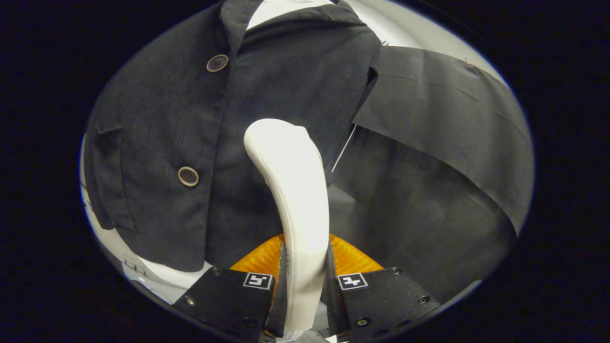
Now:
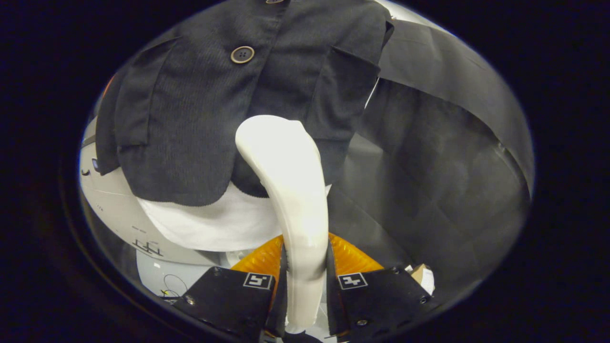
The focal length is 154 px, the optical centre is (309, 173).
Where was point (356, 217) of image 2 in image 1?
hidden
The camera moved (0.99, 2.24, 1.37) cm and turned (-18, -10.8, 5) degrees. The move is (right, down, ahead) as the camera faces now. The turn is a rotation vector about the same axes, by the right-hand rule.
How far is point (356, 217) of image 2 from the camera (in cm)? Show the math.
Match in image 1: hidden, so can't triangulate
Depth by eye ≈ 79.6 cm
